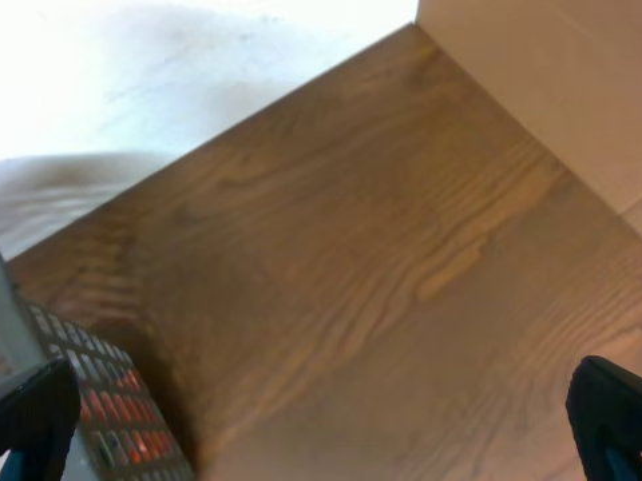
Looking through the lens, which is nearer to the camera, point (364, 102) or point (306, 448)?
point (306, 448)

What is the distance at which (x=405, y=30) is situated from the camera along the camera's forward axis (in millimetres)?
675

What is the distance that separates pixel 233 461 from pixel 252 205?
0.31 m

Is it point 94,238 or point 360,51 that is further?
point 360,51

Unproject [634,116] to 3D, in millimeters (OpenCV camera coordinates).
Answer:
(346, -136, 465)

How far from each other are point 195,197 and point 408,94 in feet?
1.11

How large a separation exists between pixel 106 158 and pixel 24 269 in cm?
18.8

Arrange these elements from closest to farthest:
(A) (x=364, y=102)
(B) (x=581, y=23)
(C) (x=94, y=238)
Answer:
(B) (x=581, y=23), (C) (x=94, y=238), (A) (x=364, y=102)

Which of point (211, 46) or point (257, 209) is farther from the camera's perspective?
point (257, 209)

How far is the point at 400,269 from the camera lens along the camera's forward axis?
539 millimetres

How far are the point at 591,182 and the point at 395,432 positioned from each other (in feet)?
1.33

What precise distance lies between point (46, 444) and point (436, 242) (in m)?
0.50

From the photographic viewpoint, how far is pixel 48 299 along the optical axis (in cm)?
55.6

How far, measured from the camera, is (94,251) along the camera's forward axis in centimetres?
57.6

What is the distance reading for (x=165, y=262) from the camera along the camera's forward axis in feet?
1.85

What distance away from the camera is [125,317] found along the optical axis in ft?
1.77

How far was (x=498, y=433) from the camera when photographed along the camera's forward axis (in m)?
0.47

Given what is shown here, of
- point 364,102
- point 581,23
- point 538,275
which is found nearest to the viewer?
point 581,23

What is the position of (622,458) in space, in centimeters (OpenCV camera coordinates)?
(5.8, 4.2, 8.2)

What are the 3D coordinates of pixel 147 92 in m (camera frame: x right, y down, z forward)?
(-0.196, -0.168, 0.495)

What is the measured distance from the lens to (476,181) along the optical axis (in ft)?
1.88

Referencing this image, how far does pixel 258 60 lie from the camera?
55.8cm

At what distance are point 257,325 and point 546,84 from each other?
0.47 meters
